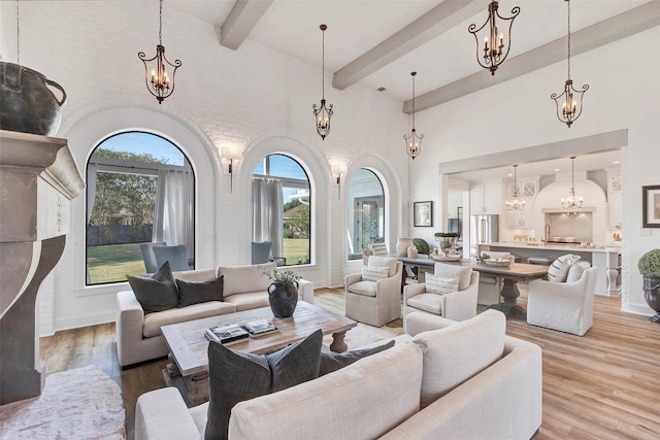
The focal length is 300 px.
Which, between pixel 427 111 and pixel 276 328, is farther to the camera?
pixel 427 111

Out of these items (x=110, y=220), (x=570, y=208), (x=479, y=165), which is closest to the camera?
(x=110, y=220)

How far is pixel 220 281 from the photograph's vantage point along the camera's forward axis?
3654 millimetres

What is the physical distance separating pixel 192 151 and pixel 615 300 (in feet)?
24.9

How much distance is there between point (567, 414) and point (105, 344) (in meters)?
4.33

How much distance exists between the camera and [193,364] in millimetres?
1966

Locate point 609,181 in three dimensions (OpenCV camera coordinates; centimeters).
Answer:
(728, -99, 788)

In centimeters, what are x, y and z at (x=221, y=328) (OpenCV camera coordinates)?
(-90, 90, 252)

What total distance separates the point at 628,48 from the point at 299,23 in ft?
16.5

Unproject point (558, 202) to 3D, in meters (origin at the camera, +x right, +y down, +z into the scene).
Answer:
(6.46, -0.50, 8.57)

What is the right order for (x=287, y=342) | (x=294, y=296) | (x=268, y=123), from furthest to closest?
(x=268, y=123) → (x=294, y=296) → (x=287, y=342)

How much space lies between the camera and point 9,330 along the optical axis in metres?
2.12

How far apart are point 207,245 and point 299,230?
197cm

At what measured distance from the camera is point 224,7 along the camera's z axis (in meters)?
4.45

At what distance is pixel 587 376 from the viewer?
267 cm

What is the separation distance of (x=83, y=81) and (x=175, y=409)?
14.3 ft

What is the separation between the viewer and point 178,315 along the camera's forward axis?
3023 millimetres

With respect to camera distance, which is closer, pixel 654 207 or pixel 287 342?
pixel 287 342

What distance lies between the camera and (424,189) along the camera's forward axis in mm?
7434

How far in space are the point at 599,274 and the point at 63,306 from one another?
8782 millimetres

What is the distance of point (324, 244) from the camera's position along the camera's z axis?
6.31m

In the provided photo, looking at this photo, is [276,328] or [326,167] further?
[326,167]

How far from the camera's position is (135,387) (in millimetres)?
2477
